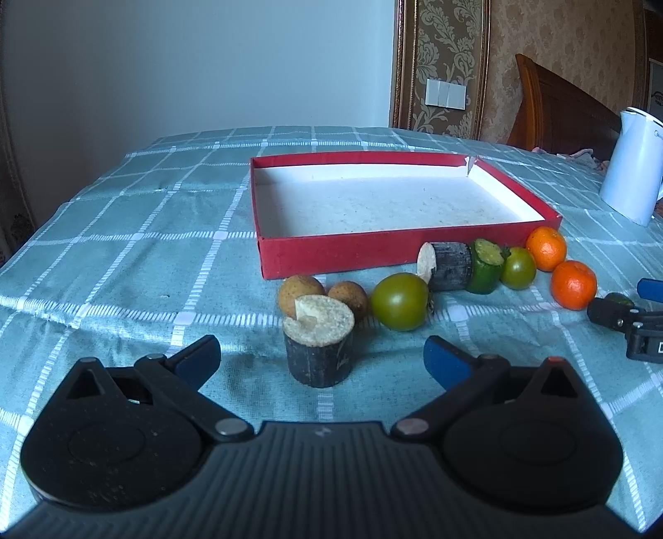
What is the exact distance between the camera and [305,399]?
0.466 ft

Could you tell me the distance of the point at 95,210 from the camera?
0.317m

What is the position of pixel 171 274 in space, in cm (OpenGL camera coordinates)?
(-11.9, -0.9, -22.3)

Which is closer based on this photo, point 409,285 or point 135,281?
point 409,285

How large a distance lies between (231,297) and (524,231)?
26.1 cm

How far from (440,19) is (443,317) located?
0.995 meters

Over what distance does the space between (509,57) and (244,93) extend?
1.052m

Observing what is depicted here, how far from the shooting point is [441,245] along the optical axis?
0.204 m

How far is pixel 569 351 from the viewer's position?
0.517 feet

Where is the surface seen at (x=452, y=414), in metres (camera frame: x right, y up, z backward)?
(0.032, -0.037, -0.064)

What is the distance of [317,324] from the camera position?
141 millimetres

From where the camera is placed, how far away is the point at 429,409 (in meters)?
0.066

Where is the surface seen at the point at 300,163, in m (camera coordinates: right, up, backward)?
(-0.026, 0.118, -0.356)

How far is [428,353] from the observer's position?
0.421 feet

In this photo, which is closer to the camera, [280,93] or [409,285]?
[409,285]

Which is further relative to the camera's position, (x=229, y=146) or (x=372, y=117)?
(x=372, y=117)

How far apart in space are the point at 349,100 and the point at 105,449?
3.254ft

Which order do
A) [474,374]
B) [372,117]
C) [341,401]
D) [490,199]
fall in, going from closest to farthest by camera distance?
1. [474,374]
2. [341,401]
3. [490,199]
4. [372,117]

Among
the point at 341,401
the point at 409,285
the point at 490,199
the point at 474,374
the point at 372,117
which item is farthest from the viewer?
the point at 372,117

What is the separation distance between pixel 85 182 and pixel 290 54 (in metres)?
0.730

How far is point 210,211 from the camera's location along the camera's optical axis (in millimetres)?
305

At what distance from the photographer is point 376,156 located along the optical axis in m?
0.376

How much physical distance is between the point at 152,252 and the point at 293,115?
741mm
